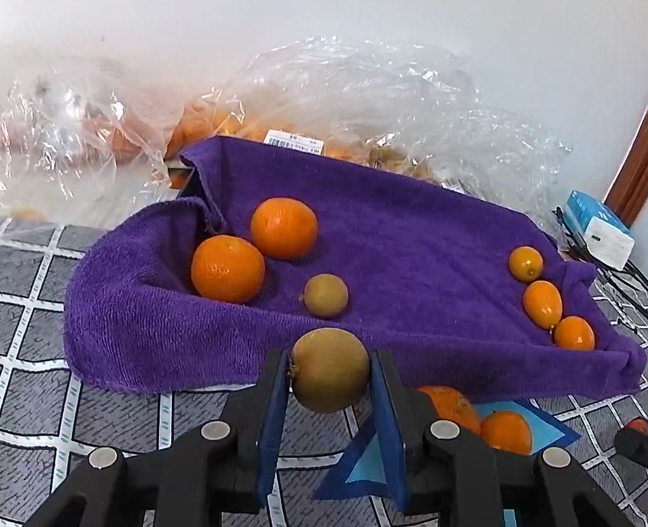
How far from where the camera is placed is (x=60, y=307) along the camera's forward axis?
0.537ft

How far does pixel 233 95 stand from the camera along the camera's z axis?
0.347 m

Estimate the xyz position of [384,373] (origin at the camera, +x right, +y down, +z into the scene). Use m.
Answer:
(0.017, 0.031, 0.102)

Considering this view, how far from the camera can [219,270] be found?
18.4cm

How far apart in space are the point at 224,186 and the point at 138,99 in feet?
0.407

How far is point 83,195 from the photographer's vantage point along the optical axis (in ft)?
0.720

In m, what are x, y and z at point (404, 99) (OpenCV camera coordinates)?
(0.094, -0.193, 0.404)

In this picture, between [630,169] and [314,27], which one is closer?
[314,27]

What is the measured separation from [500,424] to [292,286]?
0.459 ft

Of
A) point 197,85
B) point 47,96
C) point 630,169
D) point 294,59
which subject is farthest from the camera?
point 630,169

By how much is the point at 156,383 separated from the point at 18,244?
5.37 inches

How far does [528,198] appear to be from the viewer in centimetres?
45.5

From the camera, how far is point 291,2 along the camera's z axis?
349mm

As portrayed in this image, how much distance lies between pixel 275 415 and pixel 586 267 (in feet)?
1.040

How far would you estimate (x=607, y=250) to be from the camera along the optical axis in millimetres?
437

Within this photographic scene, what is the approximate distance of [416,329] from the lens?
0.738 ft

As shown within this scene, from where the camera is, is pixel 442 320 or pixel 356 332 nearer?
pixel 356 332

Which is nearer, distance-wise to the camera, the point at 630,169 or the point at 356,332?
the point at 356,332

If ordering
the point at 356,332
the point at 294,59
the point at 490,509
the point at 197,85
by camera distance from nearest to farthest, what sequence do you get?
the point at 490,509
the point at 356,332
the point at 294,59
the point at 197,85

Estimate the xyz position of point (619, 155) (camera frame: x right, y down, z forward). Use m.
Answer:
(0.565, -0.207, 0.531)

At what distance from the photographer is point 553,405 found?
203mm

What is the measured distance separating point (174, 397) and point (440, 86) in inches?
17.07

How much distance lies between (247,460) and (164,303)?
90 millimetres
